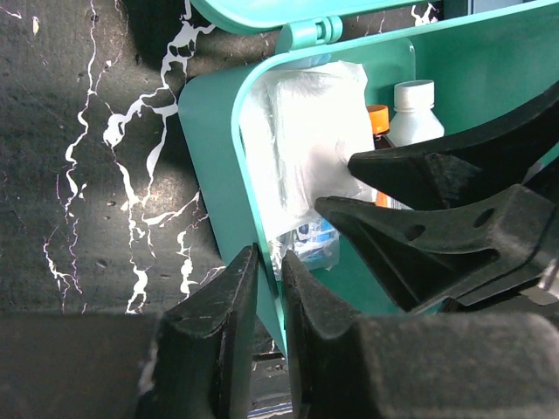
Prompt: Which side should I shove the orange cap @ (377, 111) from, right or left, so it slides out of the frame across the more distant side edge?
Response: Right

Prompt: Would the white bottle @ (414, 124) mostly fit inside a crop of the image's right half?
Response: Yes

